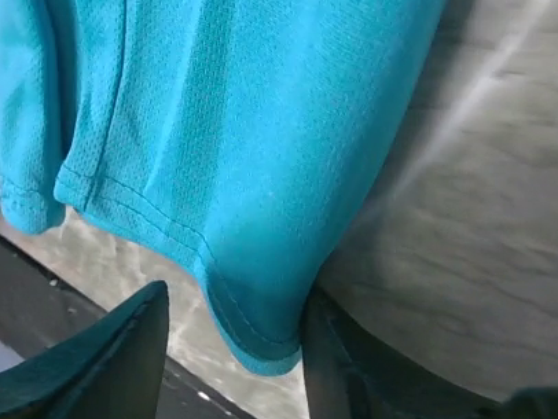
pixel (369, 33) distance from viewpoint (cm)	9.1
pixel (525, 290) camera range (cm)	10.9
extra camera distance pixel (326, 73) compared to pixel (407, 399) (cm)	2.7
